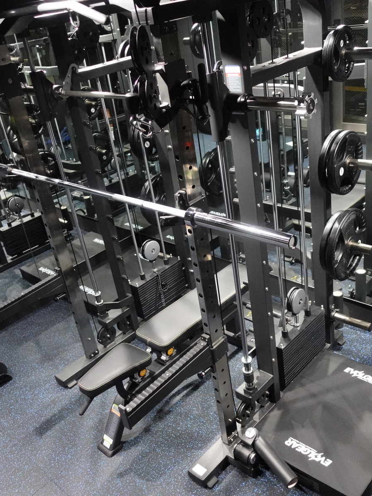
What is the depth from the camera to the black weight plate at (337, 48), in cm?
219.8
